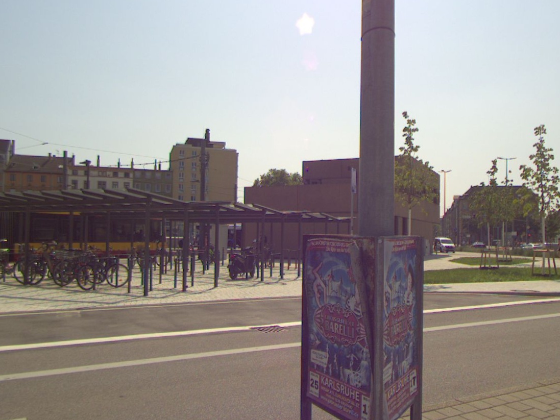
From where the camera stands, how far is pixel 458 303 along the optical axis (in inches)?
419

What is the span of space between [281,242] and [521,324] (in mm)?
24744

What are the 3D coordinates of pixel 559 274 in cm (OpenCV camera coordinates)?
(1040, 232, 1821)

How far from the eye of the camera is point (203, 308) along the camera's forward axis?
9830mm

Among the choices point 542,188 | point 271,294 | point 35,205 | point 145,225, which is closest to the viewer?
point 271,294

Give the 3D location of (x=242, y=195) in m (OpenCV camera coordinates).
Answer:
(-2.53, -0.97, 34.07)

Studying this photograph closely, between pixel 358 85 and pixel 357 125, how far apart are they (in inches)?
7.8

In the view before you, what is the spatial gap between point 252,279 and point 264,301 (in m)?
6.26

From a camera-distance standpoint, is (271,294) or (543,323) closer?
(543,323)

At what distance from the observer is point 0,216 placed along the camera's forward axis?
87.4 feet

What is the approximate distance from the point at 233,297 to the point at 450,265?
1773 cm

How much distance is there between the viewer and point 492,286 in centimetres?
1329

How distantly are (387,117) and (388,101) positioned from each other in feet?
0.32

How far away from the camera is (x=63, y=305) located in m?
9.99

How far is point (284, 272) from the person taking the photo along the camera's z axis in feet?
65.3

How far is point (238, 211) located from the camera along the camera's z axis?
59.8 ft

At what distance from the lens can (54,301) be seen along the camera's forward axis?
10.9m

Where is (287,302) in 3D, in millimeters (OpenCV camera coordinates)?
(162, 1908, 10766)

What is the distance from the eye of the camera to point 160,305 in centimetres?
1020

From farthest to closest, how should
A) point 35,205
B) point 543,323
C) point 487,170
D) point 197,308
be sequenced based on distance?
point 487,170
point 35,205
point 197,308
point 543,323

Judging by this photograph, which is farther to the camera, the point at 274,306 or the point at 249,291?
the point at 249,291

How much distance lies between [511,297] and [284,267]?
12.5 metres
